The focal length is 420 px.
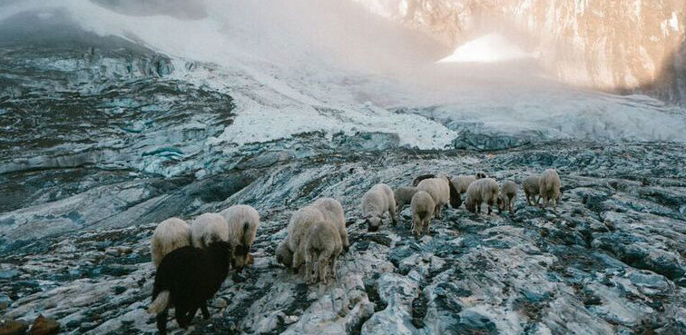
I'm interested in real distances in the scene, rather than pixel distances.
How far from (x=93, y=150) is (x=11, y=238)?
19884mm

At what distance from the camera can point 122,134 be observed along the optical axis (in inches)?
1902

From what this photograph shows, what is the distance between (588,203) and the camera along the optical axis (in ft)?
51.5

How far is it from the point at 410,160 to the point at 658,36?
217ft

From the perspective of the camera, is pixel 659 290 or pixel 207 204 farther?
pixel 207 204

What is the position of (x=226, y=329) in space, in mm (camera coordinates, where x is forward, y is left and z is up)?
(6868, 1890, -2609)

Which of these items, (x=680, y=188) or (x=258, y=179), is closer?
(x=680, y=188)

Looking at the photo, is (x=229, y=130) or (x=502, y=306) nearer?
(x=502, y=306)

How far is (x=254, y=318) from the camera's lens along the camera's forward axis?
722 cm

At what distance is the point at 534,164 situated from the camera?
30939mm

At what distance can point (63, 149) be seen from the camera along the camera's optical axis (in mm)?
42840

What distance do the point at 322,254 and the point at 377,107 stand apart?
6069 centimetres

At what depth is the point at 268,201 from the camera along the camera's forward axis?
2734 cm

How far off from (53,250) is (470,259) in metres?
15.6

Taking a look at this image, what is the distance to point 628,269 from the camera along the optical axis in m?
9.31

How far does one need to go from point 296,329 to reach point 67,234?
2595 cm

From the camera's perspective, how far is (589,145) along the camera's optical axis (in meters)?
39.2

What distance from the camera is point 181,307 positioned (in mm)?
6679

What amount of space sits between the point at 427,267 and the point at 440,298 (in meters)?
1.75

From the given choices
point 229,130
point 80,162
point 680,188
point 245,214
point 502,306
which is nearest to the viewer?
point 502,306

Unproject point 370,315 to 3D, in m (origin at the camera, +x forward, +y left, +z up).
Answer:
(7.22, -0.48, -2.52)

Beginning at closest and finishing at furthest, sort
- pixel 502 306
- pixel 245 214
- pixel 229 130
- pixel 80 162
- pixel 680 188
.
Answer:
pixel 502 306, pixel 245 214, pixel 680 188, pixel 80 162, pixel 229 130

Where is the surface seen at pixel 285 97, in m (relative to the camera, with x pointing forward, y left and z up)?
(65.02, 9.06, 11.07)
